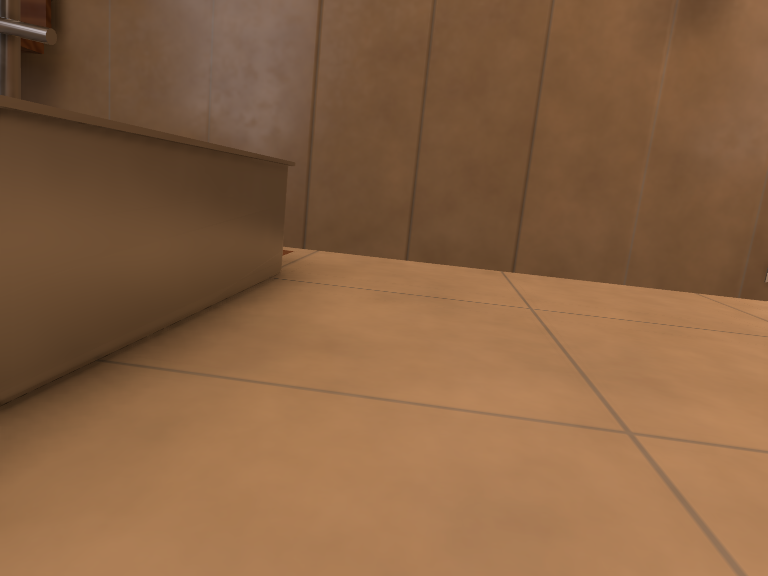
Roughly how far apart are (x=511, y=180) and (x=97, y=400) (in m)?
1.316

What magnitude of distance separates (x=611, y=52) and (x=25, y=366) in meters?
1.477

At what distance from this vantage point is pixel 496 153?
1.412 metres

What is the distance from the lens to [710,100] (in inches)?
52.49

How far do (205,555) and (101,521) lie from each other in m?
0.037

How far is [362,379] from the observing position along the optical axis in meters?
0.305

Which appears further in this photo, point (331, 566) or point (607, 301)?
point (607, 301)

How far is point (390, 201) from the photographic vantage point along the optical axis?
1465 mm

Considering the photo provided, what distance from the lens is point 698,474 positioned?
0.231 metres

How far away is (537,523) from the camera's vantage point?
0.602 ft

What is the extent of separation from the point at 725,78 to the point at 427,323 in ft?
4.341

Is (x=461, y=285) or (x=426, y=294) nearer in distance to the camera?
(x=426, y=294)

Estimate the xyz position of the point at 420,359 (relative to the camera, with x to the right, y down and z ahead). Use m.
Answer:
(0.025, 0.048, 0.352)

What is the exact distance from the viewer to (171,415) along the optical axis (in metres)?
0.236

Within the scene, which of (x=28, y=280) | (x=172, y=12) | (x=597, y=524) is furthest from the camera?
(x=172, y=12)

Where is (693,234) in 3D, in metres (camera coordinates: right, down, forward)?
(0.826, -0.143, 1.393)

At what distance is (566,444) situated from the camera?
0.247 metres

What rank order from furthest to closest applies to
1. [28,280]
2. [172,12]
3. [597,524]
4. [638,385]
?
[172,12], [638,385], [28,280], [597,524]

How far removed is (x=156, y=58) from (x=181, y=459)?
155.6cm

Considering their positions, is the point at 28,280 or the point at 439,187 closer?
the point at 28,280

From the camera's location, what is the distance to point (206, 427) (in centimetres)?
22.8

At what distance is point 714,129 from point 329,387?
145.1 centimetres

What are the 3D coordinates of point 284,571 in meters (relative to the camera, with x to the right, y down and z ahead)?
(-0.028, 0.081, 0.149)
